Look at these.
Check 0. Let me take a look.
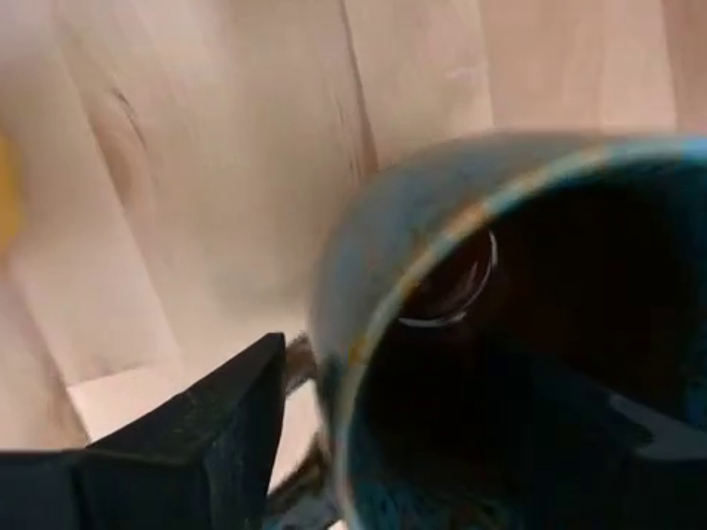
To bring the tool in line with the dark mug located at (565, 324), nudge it right.
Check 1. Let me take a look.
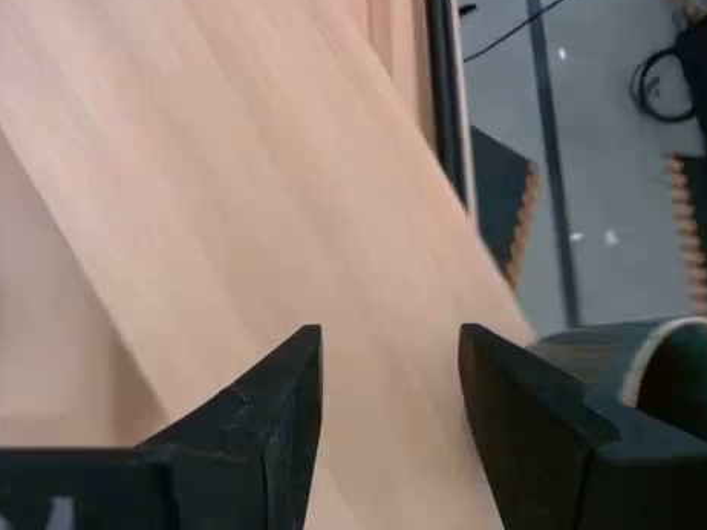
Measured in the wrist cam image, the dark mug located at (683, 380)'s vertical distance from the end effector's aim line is 7.3 cm down.
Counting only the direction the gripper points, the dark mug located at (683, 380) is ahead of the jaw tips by 9.1 cm.
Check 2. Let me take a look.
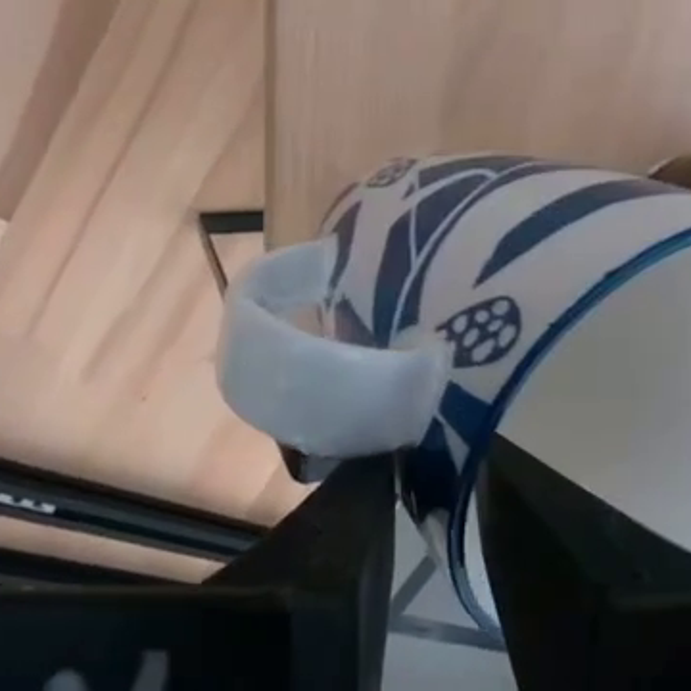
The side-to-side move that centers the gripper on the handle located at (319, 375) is 2.0 cm to the left.
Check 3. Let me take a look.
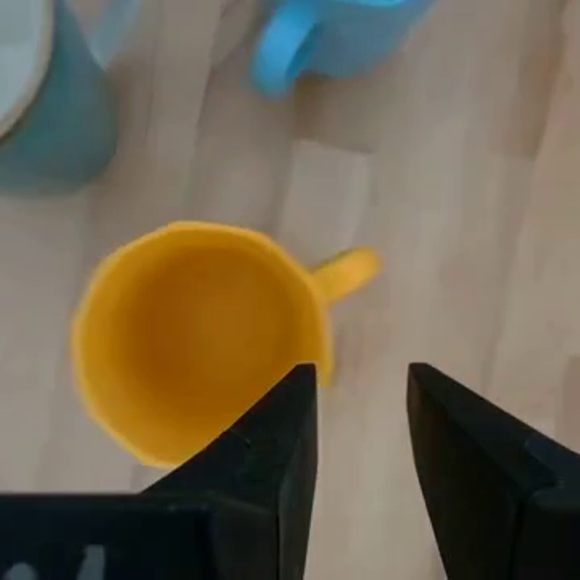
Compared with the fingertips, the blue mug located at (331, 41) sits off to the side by 0.5 cm to the left.
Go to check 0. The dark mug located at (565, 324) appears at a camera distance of 16.1 cm.
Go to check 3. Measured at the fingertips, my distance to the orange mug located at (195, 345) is 17.8 cm.
